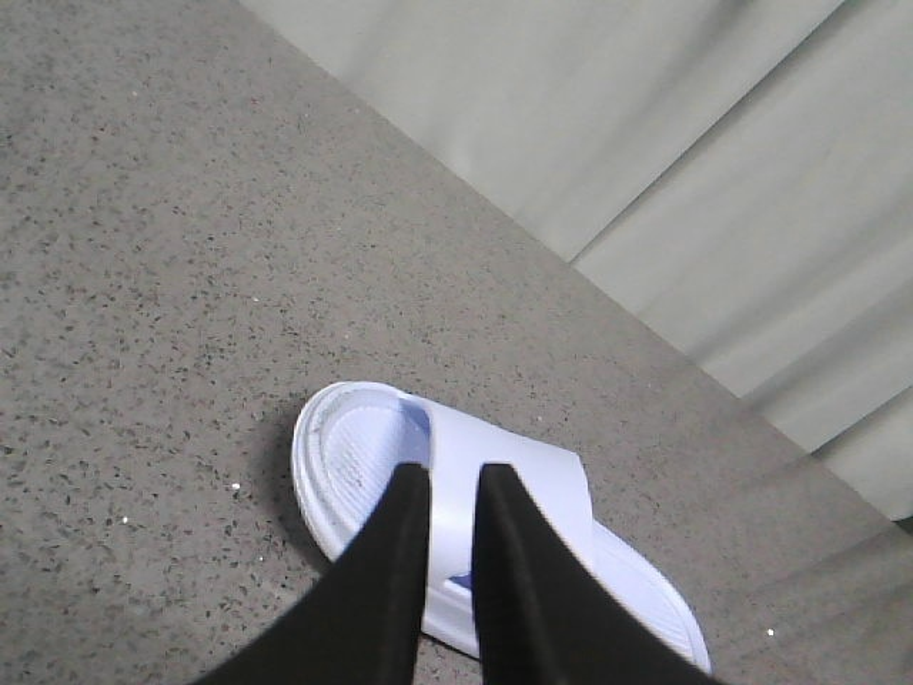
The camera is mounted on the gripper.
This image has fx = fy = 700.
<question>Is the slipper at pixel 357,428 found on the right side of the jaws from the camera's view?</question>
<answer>No</answer>
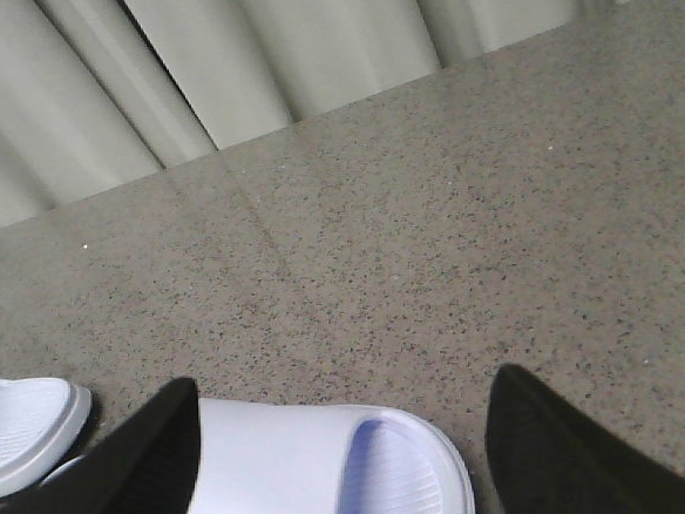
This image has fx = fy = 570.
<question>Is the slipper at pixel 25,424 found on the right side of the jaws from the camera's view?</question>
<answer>No</answer>
